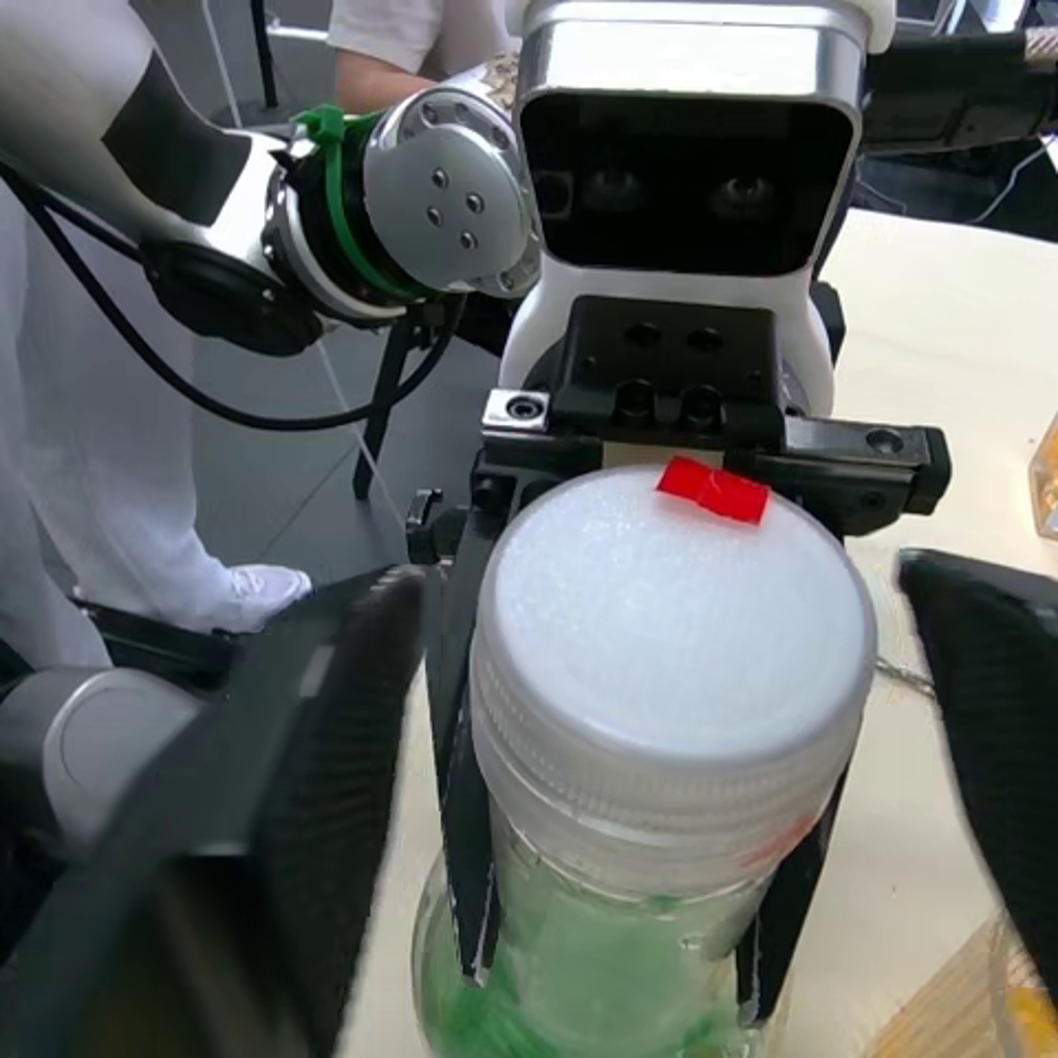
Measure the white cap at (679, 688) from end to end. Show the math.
Real size ≈ 3.8 cm
Endpoints: (476, 639), (855, 732)
Apparent size = sqrt((855 - 476)^2 + (732 - 639)^2) = 390 px
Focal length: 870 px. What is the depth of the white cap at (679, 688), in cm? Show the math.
Depth = focal length * real size / apparent size = 870 * 3.8 / 390 = 8.5 cm
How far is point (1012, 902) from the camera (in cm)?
7.7
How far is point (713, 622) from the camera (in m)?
0.087
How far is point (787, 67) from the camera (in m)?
0.099
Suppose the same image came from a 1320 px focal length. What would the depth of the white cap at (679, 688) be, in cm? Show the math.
Depth = focal length * real size / apparent size = 1320 * 3.8 / 390 = 12.9 cm
